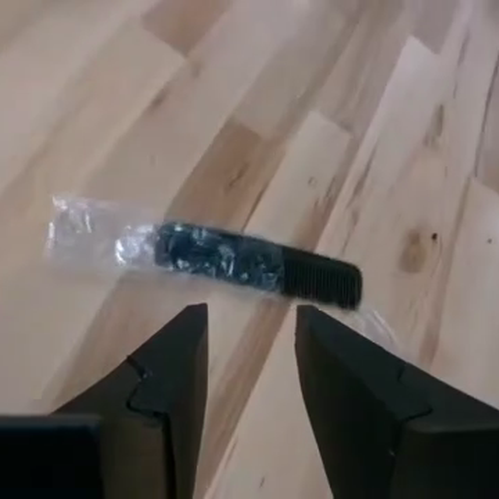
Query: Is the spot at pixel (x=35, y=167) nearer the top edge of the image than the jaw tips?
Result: Yes
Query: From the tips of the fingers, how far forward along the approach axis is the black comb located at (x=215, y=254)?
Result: About 13.9cm
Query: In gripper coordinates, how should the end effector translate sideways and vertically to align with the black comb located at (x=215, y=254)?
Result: 0.8cm to the left, then 3.1cm down
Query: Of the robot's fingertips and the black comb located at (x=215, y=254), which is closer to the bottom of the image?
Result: The robot's fingertips
